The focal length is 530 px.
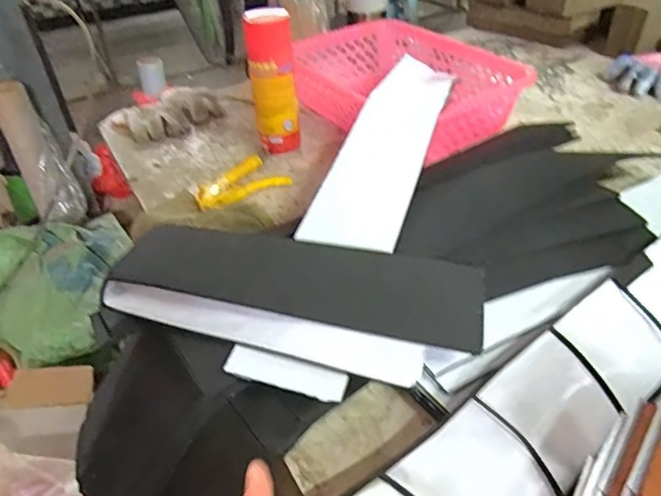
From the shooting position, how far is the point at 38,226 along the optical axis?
53.11 inches

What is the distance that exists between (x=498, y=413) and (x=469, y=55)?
0.659 meters

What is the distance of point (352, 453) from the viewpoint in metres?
0.419

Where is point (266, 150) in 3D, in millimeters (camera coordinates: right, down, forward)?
(-96, -145, 779)

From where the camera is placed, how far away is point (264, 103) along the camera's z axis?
0.721 meters

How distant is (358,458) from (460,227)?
0.764 ft

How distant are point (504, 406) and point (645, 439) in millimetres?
103

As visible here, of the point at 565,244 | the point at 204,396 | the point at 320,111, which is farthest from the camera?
the point at 320,111

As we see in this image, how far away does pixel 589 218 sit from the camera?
530mm

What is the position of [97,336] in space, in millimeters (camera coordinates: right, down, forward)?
(-489, 186, 1093)

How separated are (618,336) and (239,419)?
1.102ft

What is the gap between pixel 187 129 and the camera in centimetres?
86.0

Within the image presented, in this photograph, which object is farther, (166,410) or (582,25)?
(582,25)

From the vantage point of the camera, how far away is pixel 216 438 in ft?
1.369

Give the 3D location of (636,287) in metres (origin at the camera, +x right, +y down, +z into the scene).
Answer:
(0.283, 0.036, 0.493)

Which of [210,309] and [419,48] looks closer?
[210,309]

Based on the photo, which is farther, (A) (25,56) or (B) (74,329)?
(A) (25,56)

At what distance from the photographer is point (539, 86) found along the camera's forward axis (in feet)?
3.121

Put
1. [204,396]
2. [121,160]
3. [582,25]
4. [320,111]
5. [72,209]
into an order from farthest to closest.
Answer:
[72,209]
[582,25]
[320,111]
[121,160]
[204,396]

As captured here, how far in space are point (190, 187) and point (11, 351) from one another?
732mm

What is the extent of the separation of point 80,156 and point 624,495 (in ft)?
5.312

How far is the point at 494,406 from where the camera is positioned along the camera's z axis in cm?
39.6

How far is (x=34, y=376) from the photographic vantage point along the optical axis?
3.368 ft
